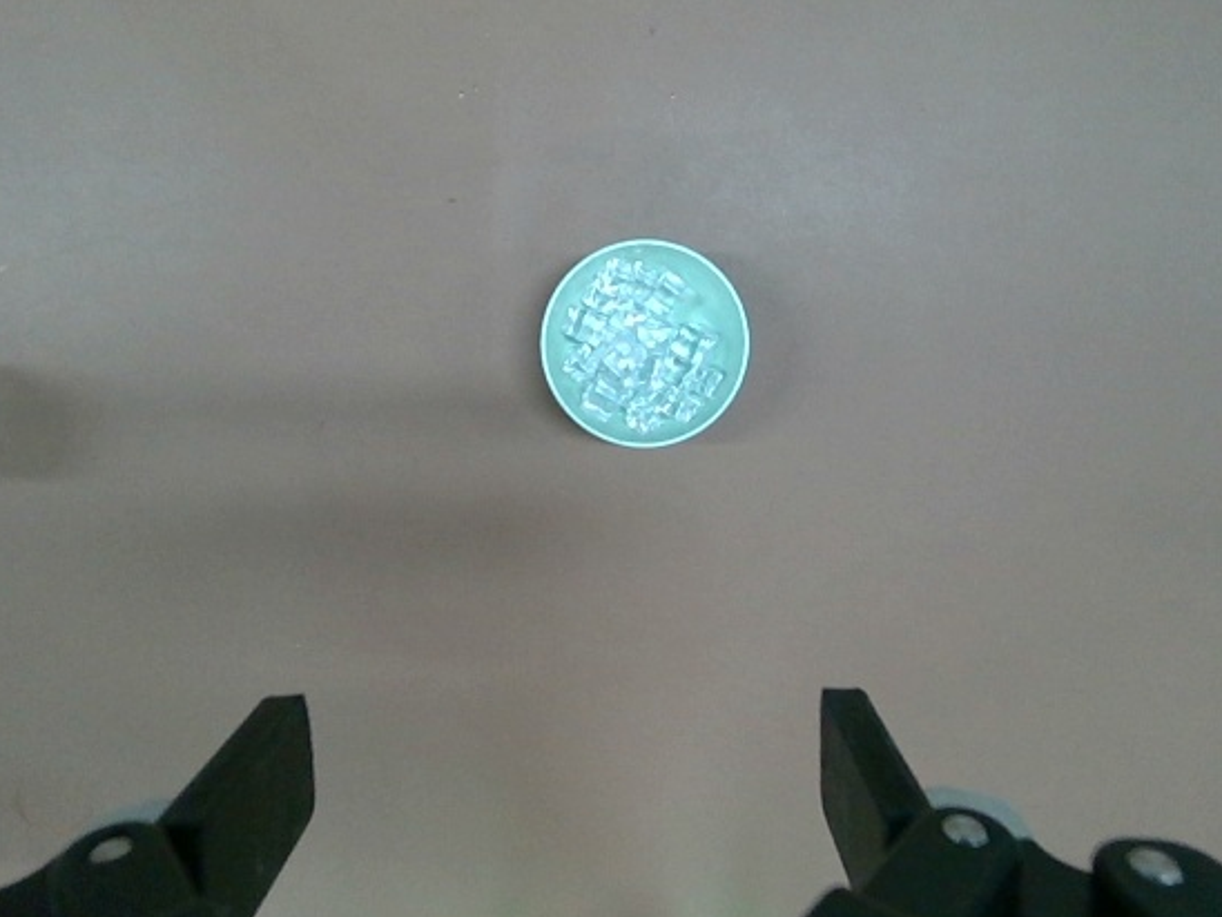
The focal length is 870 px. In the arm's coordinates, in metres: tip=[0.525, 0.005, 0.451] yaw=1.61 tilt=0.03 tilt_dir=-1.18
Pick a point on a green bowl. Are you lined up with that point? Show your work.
Green bowl: pixel (658, 371)
Where the gripper would land: (616, 401)
Error right in the image ≈ 0.029 m
Error up in the image ≈ 0.019 m
Image right, in the arm's axes = (cos(yaw), sin(yaw)) = (cos(1.61), sin(1.61)) = (-0.039, 0.999)
Image up, in the arm's axes = (-sin(yaw), cos(yaw)) = (-0.999, -0.039)
Move = error right × image right + error up × image up = 0.029 × (-0.039, 0.999) + 0.019 × (-0.999, -0.039) = (-0.020, 0.028) m
Target = tip + move = (0.525, 0.005) + (-0.020, 0.028) = (0.505, 0.033) m
Length of the move = √((-0.020)² + 0.028²) = 0.034 m
Lined up (within 0.02 m)? 0.034 ≥ 0.02, so no
